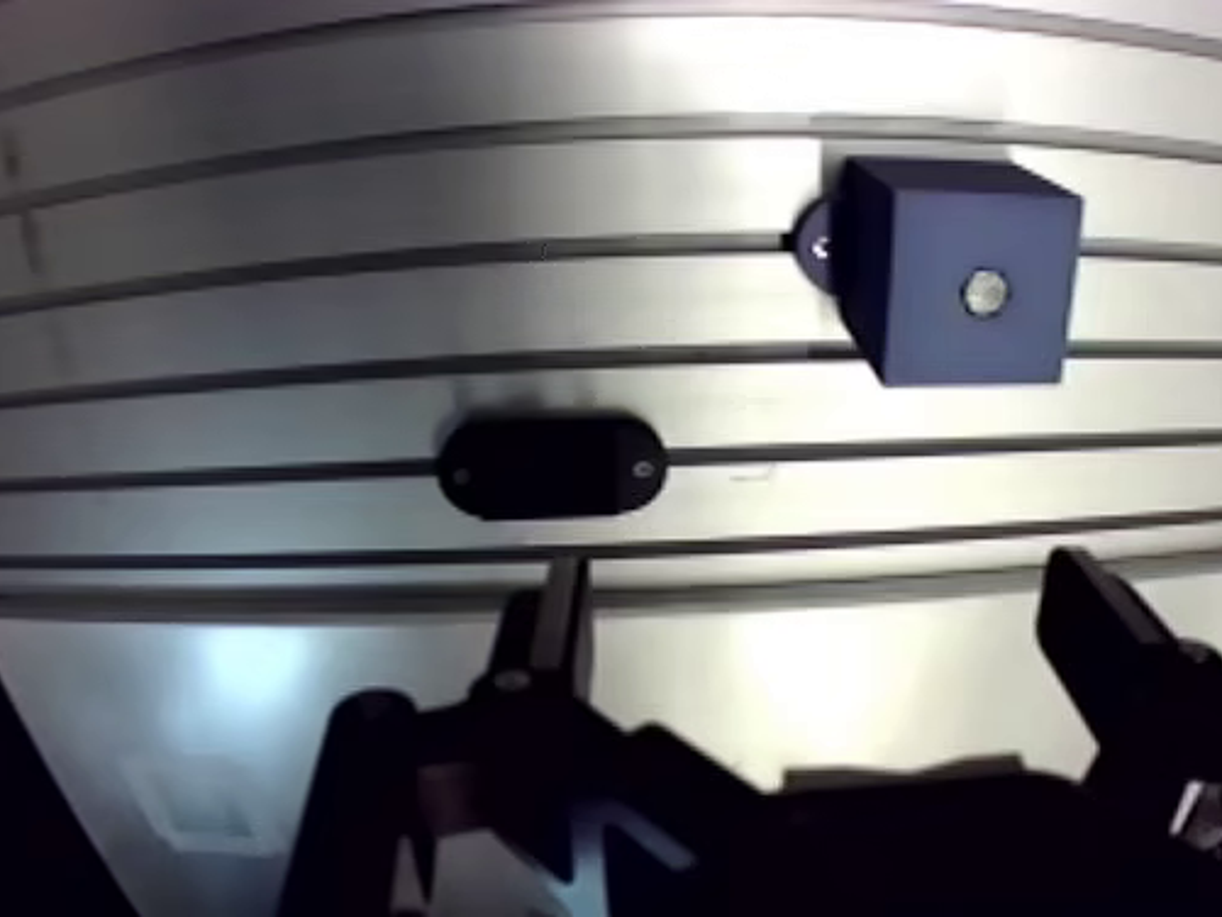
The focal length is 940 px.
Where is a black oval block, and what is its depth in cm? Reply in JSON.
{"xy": [532, 467], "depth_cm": 41.2}
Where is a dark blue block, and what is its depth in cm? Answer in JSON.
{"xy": [937, 220], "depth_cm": 31.0}
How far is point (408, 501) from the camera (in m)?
0.435
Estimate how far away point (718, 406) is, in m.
0.418
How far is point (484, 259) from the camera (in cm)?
38.5
